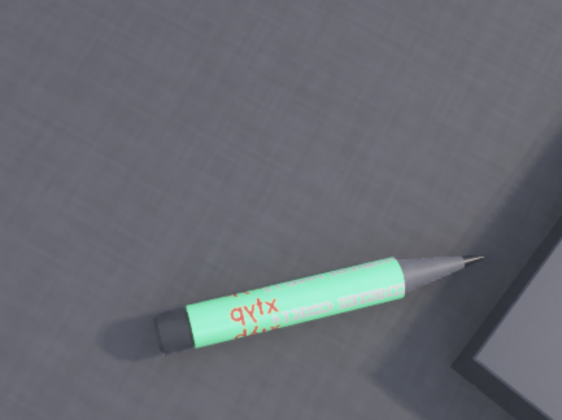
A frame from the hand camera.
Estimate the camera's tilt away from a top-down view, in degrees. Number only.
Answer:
19
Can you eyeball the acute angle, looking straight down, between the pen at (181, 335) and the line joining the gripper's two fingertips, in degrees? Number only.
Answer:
15
